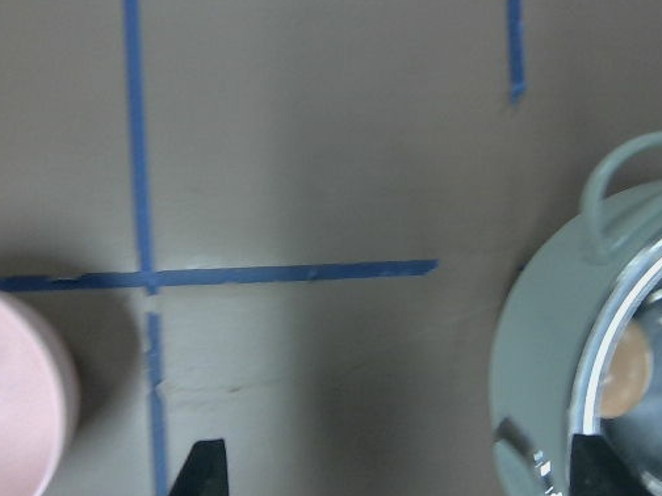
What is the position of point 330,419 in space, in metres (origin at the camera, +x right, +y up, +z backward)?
(0.000, -0.110, -0.393)

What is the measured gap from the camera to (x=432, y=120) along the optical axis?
38.8 cm

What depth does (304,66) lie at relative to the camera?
0.389 metres

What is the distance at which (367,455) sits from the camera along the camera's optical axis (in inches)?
15.48

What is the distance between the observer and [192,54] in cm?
39.0

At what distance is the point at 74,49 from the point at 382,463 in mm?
332

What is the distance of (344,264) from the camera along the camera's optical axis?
1.282ft

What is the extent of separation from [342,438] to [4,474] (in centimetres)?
20.9

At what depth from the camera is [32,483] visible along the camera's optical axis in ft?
1.186

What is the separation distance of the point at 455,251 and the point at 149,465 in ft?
0.784

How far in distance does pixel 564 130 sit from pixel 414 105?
9.8cm

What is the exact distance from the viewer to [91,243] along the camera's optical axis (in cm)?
39.3

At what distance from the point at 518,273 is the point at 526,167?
6.9 cm

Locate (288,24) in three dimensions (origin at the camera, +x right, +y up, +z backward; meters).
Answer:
(-0.027, 0.144, -0.388)

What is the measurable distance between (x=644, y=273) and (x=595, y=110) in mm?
168

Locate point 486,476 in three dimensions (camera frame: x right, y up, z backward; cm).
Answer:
(10.1, -14.8, -39.3)

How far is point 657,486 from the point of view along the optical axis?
0.359 m

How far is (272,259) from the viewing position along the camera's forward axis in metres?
0.392
